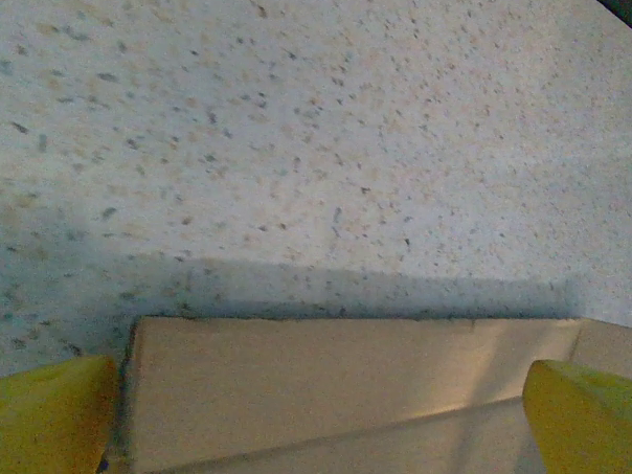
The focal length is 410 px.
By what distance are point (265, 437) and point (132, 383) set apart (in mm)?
55

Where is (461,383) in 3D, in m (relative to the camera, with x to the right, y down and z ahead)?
(0.077, 0.078, 0.217)

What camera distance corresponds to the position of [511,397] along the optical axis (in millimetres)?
247

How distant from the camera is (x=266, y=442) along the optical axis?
0.15 m

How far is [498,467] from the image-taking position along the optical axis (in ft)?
0.80

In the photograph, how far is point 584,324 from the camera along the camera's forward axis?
0.916ft

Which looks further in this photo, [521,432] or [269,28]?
[521,432]

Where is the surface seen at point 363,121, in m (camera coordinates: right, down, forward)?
(0.021, -0.050, 0.177)

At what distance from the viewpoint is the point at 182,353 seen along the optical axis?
126 mm

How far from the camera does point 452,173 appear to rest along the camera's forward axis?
0.700ft

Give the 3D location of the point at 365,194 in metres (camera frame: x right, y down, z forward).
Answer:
(0.022, -0.019, 0.179)

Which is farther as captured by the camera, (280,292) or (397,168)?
(397,168)

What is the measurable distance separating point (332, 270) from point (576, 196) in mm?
227

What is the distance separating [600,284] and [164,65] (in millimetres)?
349

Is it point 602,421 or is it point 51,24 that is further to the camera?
point 51,24

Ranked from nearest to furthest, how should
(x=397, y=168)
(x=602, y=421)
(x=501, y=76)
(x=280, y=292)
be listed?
(x=602, y=421), (x=280, y=292), (x=397, y=168), (x=501, y=76)

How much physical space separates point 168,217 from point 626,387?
0.12m

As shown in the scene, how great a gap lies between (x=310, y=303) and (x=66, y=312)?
0.277ft

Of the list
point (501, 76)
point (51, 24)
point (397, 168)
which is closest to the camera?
point (51, 24)

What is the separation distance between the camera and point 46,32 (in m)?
0.11

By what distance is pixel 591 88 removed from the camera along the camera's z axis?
30.7 centimetres

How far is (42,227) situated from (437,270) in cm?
16.9

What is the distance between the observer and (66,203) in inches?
4.51
